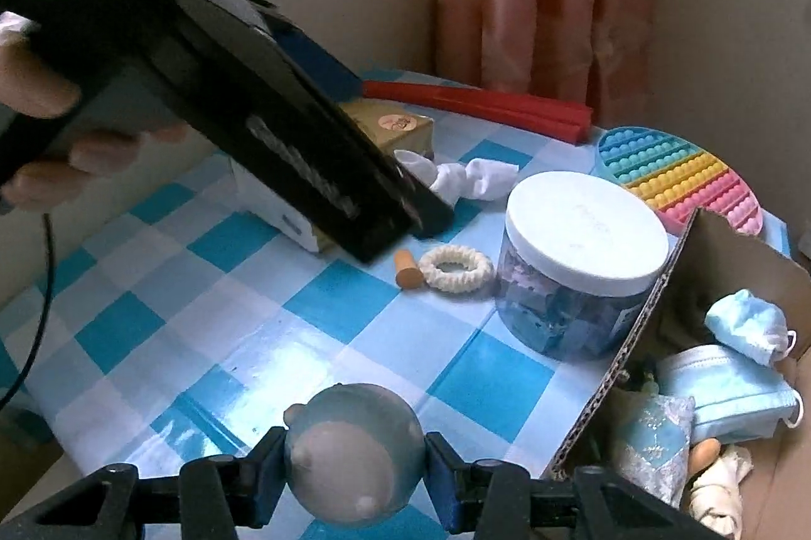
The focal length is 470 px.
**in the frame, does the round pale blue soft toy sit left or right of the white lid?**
left

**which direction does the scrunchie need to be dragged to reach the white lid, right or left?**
right

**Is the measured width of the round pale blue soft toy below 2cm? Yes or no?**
no

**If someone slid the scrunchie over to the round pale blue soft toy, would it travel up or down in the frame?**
down

